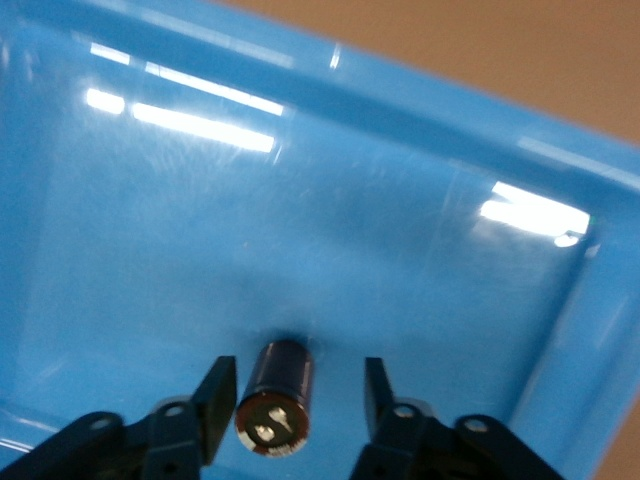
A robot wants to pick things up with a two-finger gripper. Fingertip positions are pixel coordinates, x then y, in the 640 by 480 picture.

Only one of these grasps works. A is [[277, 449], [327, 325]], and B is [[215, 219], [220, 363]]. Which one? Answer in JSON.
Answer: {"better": "A", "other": "finger_hits_object"}

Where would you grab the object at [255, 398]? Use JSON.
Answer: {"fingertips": [[225, 370], [335, 394]]}

